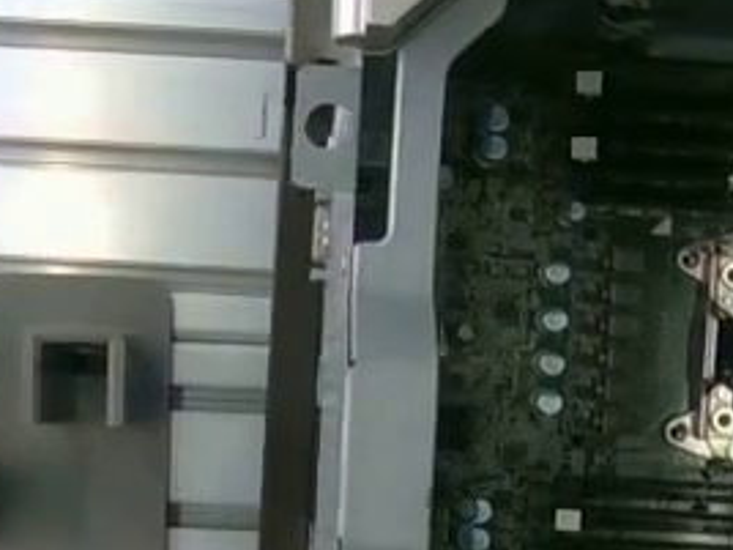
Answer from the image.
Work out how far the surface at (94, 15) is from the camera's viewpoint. ~0.373 metres
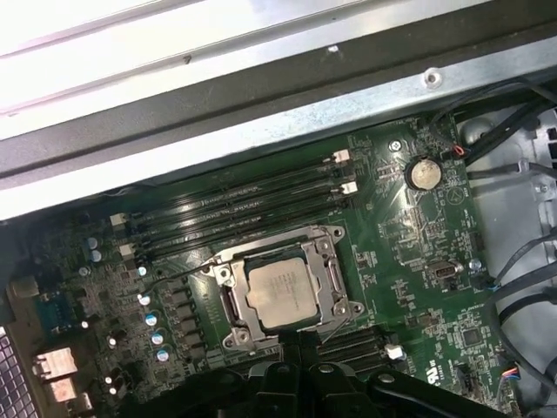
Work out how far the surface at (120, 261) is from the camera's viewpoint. ~0.241 metres
